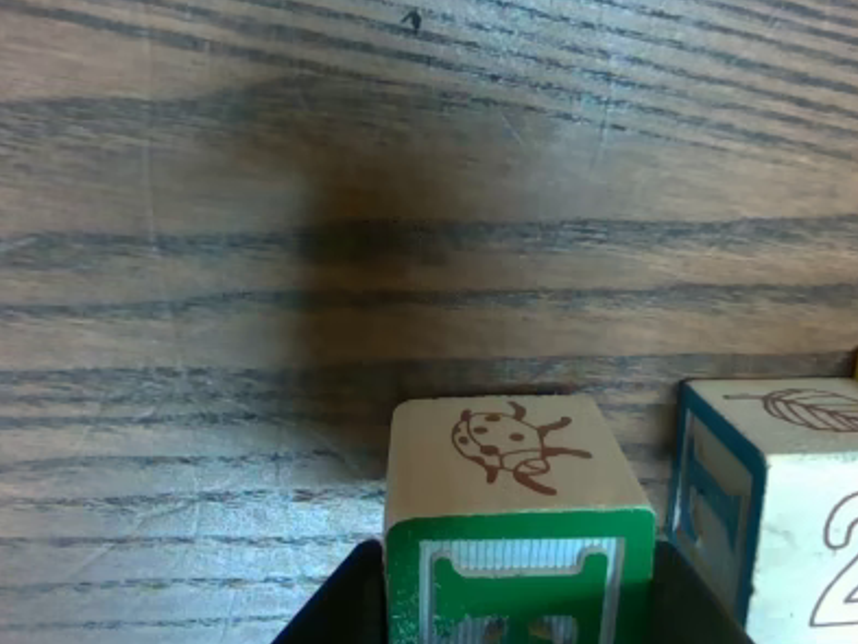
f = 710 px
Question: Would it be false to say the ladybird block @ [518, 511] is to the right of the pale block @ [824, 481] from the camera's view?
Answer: yes

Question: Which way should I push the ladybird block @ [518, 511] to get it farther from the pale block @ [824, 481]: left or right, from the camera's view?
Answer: left

